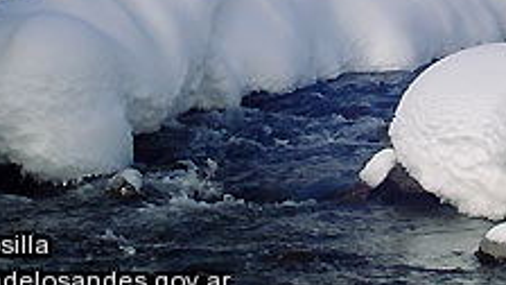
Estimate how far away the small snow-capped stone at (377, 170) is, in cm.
623.8
